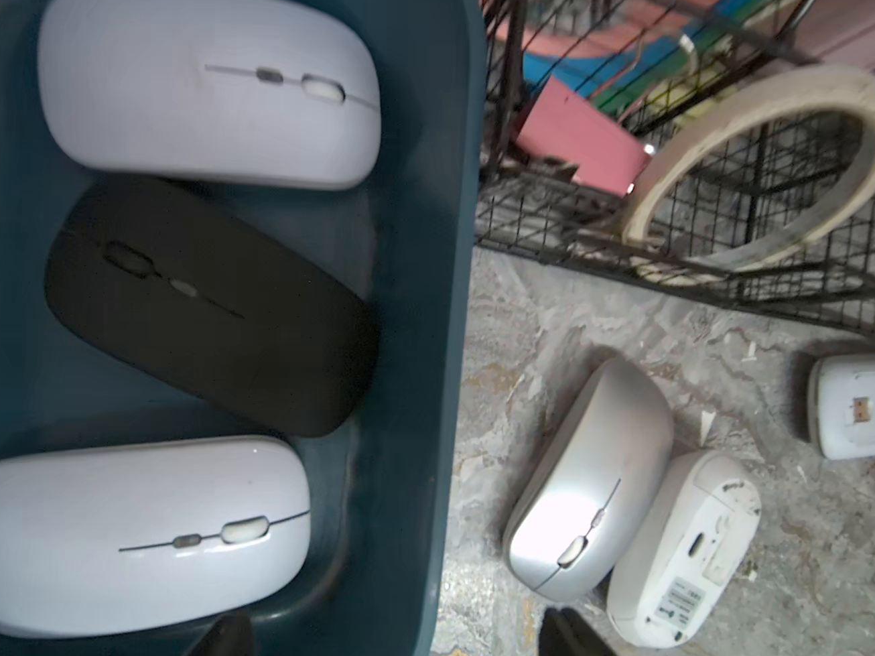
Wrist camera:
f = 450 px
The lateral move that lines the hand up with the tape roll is 13.2 cm to the right.
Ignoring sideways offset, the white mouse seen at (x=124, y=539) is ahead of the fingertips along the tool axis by 4.5 cm.
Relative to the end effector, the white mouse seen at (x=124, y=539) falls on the left.
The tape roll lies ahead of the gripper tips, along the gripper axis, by 10.3 cm.
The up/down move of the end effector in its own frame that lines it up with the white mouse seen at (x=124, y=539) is 2.3 cm down.
